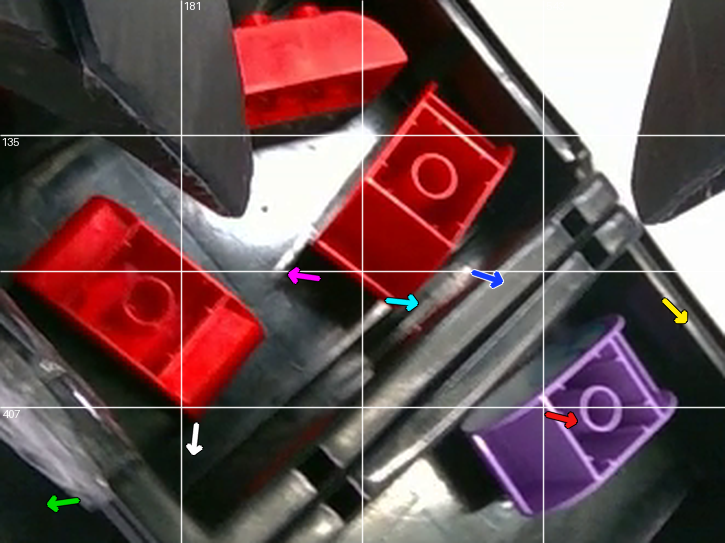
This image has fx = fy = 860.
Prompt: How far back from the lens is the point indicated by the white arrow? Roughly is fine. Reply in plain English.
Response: 25cm.

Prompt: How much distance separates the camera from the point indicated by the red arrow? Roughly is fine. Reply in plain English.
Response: I'd say 25cm.

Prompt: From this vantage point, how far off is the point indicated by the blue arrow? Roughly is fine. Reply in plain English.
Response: Its depth is about 20cm.

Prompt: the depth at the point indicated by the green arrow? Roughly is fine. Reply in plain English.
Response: 24cm, roughly.

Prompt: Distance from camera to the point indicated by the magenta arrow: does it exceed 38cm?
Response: no

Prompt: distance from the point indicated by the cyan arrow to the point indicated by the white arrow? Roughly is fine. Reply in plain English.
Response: Around 8cm.

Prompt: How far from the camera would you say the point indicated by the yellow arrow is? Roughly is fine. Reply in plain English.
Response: Roughly 26cm.

